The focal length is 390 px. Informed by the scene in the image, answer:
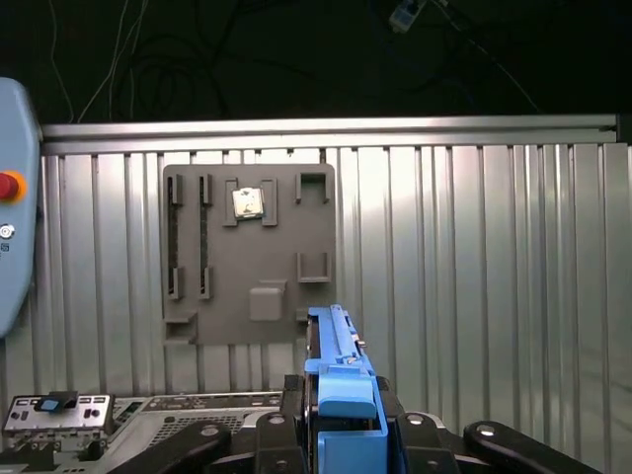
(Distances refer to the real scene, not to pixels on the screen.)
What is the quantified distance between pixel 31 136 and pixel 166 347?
28.8 cm

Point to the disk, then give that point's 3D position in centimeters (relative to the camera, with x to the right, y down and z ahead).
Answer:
[341, 380], at (0.8, 4.4, 12.2)

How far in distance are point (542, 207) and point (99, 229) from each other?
56.0cm

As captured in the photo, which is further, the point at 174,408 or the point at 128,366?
the point at 128,366

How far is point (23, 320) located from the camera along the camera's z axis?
0.470 m

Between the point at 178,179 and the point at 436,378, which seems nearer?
the point at 178,179

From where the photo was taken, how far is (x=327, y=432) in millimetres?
112

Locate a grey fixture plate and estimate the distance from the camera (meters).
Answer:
(247,257), 0.473 meters

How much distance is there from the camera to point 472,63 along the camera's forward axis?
1.340m

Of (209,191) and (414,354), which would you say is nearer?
(209,191)

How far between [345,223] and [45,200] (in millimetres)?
367

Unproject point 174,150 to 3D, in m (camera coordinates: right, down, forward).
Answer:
(-0.174, -0.113, 0.479)

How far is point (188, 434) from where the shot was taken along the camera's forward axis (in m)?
0.097

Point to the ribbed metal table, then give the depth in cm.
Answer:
(474, 267), 49.5 cm

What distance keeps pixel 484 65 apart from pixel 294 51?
2.156ft

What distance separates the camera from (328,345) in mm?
168

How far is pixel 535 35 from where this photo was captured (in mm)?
1345

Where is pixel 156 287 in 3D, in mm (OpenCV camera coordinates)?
(-197, 56, 479)

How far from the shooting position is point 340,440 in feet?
0.356

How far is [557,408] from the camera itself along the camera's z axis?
0.500 meters
